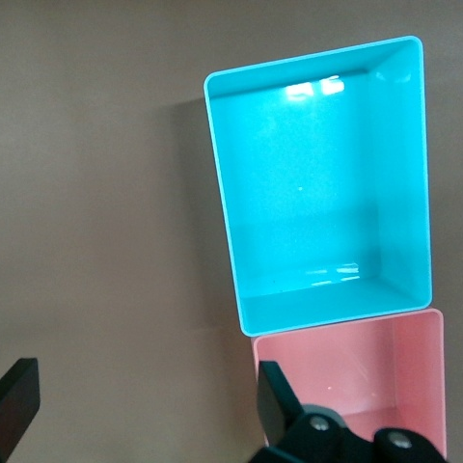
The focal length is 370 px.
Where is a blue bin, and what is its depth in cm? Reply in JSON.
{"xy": [319, 134], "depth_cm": 52.1}
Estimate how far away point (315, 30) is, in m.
0.491
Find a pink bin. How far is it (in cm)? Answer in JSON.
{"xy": [374, 370], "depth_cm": 59.3}
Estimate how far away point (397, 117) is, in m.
0.460
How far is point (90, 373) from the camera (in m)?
0.596
